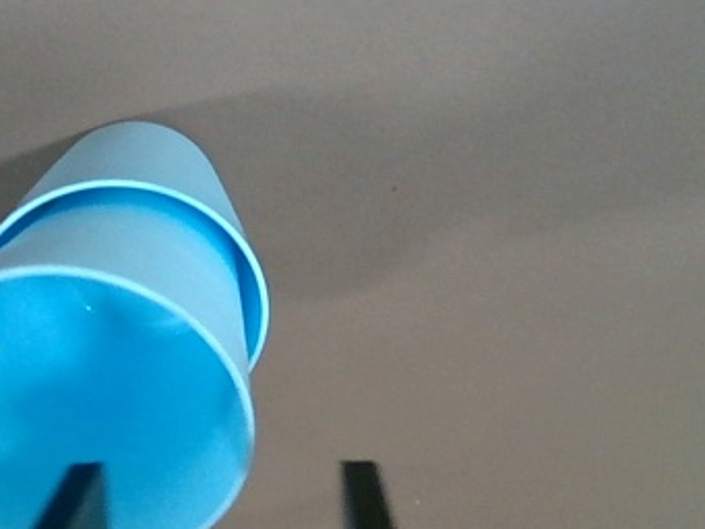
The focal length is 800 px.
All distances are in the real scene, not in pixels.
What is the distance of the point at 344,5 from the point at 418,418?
6.76 inches

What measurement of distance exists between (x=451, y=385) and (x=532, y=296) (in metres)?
0.049

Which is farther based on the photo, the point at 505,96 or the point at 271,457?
the point at 271,457

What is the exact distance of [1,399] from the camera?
19.3 cm

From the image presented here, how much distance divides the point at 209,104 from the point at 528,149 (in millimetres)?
115

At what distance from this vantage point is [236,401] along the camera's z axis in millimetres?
195

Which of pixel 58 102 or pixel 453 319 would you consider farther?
pixel 453 319

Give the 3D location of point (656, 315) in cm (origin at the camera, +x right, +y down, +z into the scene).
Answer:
(12.1, 2.0, 33.4)

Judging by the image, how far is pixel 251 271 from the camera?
0.710 feet

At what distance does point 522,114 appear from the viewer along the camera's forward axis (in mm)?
284

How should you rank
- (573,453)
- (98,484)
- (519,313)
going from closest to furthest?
(98,484) → (519,313) → (573,453)

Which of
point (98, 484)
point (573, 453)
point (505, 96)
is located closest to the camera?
point (98, 484)

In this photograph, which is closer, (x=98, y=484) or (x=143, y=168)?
(x=98, y=484)

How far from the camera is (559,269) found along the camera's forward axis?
317 mm

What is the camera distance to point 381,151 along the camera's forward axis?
28.2cm

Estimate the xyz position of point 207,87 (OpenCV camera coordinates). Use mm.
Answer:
(-48, -59, 260)

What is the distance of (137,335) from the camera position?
0.254 meters

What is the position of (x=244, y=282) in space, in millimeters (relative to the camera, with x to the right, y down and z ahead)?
(-30, 5, 217)

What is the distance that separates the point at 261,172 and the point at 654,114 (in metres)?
0.142

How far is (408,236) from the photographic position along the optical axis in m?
0.299

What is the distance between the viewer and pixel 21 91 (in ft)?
0.816

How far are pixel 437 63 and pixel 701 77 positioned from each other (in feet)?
0.316

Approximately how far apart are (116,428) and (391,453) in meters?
0.159
